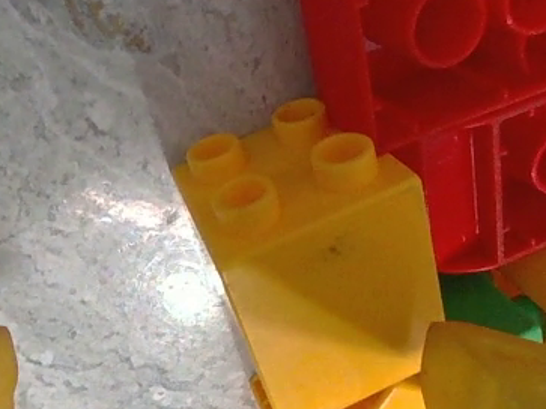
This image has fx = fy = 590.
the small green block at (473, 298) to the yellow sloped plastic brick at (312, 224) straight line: 0.05 meters
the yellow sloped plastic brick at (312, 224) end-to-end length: 0.05 meters
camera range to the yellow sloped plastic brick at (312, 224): 0.08 meters
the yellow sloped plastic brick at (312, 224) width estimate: 0.03 meters
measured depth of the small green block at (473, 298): 0.11 meters
